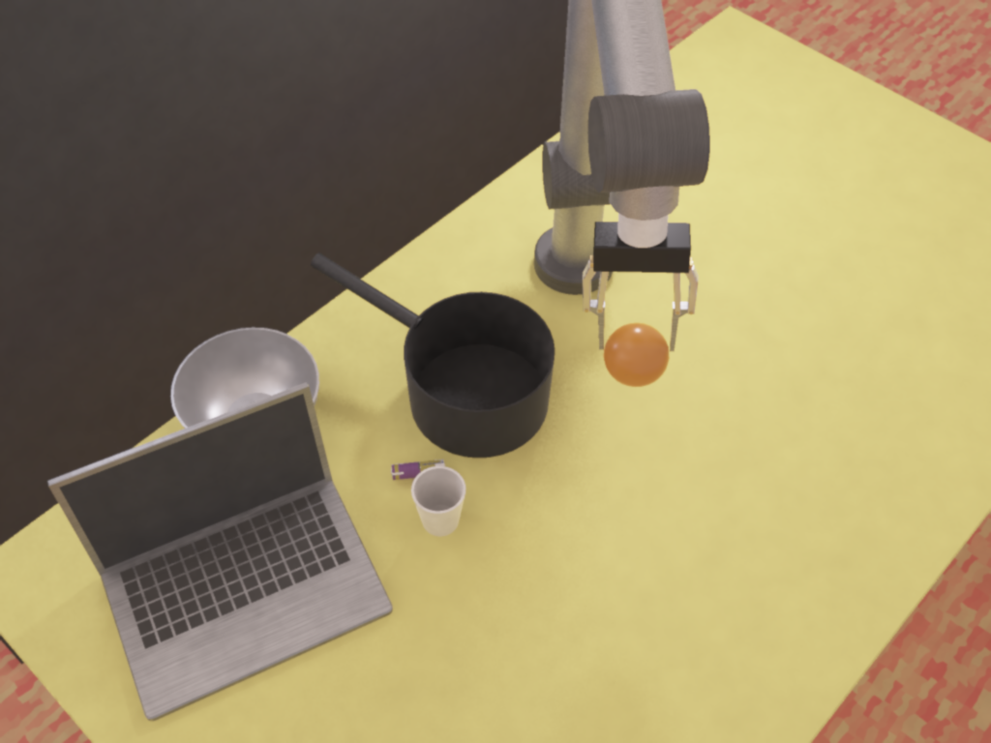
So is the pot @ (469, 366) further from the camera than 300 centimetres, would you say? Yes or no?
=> no
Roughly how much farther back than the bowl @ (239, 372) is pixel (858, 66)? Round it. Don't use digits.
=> one hundred sixty-four centimetres
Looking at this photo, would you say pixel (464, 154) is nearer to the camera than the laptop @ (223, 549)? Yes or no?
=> no
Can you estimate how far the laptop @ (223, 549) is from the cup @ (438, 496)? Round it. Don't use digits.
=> twenty-eight centimetres
